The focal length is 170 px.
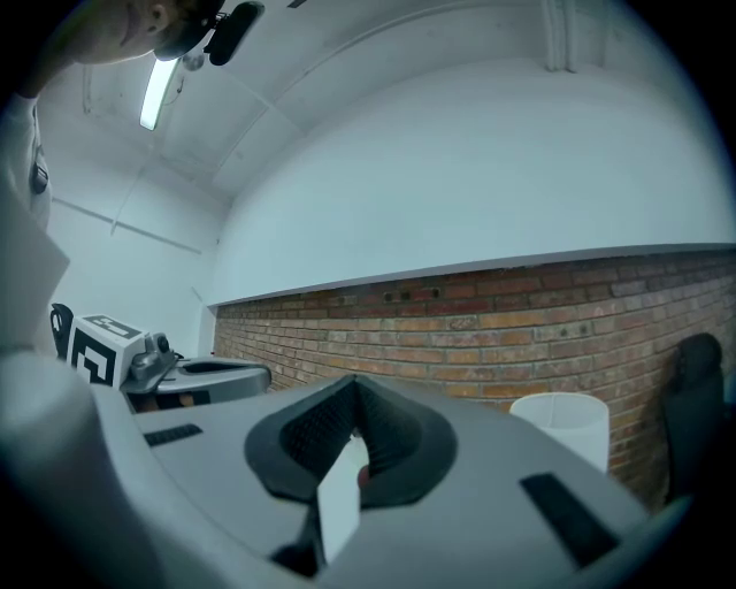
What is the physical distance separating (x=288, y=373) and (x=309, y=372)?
189 millimetres

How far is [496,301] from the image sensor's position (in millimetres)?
505

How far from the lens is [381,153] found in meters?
0.737

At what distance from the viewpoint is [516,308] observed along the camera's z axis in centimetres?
46.4

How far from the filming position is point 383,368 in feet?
2.152

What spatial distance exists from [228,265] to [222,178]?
139.0cm

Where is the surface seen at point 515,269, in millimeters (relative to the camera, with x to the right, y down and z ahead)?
(531, -78, 486)

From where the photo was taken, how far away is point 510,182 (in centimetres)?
42.1

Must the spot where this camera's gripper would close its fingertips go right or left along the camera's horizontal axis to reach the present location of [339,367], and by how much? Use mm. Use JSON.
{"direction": "left", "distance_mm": 98}

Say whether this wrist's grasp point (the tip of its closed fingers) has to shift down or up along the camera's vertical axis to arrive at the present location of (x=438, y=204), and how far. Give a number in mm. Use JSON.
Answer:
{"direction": "up", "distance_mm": 360}

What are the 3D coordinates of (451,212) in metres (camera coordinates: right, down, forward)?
(0.294, -0.267, 0.511)

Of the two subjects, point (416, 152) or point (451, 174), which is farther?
point (416, 152)

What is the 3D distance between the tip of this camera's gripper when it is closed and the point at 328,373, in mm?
770

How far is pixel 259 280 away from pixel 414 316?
37.97 inches

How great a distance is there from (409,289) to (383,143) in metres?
0.784

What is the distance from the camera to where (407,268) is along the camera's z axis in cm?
54.9

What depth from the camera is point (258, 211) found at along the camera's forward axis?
1.338 metres

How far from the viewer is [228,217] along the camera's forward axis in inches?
76.70

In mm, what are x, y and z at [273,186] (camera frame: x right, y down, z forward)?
(-799, -941, 1310)

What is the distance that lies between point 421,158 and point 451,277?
0.527m

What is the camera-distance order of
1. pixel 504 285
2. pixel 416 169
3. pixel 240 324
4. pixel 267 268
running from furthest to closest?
pixel 240 324 > pixel 267 268 > pixel 416 169 > pixel 504 285

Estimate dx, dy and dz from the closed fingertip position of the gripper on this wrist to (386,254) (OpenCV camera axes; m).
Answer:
(0.092, -0.185, 0.492)

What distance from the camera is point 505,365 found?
44.5 cm

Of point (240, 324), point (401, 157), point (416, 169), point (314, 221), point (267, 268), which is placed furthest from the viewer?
point (240, 324)

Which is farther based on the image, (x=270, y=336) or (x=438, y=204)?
(x=270, y=336)

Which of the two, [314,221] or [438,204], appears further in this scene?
[314,221]

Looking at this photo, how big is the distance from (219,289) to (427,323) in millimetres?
1929
